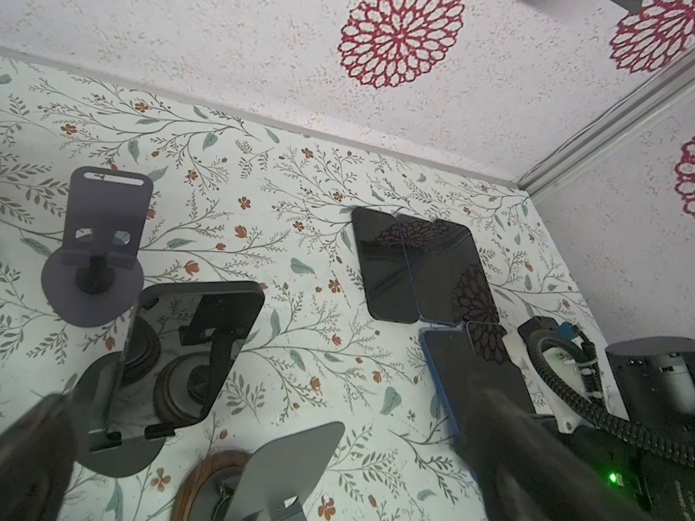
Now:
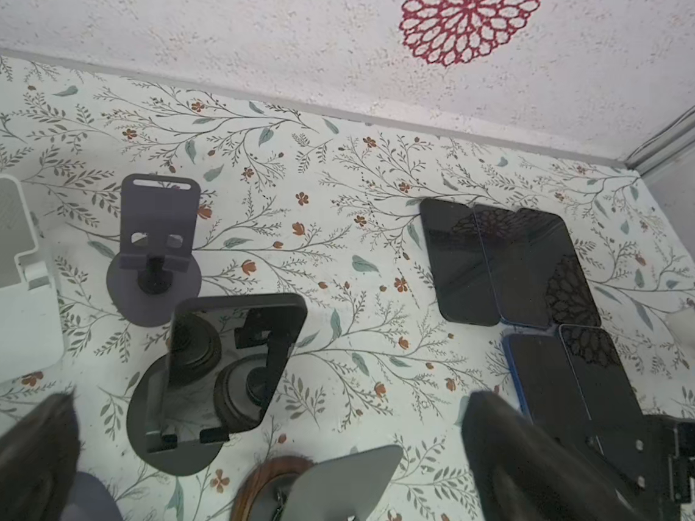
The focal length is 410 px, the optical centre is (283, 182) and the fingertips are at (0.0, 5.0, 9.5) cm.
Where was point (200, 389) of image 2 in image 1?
[138, 390]
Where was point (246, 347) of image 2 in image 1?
[191, 345]
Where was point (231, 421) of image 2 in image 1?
[172, 420]
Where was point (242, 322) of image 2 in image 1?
[188, 320]
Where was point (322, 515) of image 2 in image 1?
[265, 500]
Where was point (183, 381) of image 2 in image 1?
[128, 379]
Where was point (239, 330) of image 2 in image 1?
[185, 328]
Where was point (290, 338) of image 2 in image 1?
[235, 334]
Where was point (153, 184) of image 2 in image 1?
[105, 178]
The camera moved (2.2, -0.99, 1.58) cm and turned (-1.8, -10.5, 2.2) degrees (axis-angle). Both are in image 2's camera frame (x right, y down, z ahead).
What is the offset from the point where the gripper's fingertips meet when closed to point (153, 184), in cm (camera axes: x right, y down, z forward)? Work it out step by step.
Match in image 1: (105, 178)
Lens distortion: small
With the camera's turn undone = (105, 178) rotated by (1.8, 10.5, -2.2) degrees = (188, 171)
Shift in x = 188 - 153 = 35 px
Pixels from centre = 188 - 283 = -95 px
Depth = (focal length · move right - pixels from centre · move ahead) / shift = (410 · 2.2 - (-95) · 1.58) / 35 = (902 - (-150.1)) / 35 = 1052.1 / 35 = 30.1 cm
Right of the camera = (x - centre x) · depth / focal length = (153 - 283) · 30.1 / 410 = -9.5 cm
Down from the camera = (y - centre y) · depth / focal length = (184 - 182) · 30.1 / 410 = 0.1 cm
Offset = (right, down, depth) - fingertips = (-9.5, 0.1, 30.1) - (0.0, 5.0, 9.5) = (-9.5, -4.9, 20.6) cm
Between the fingers? no
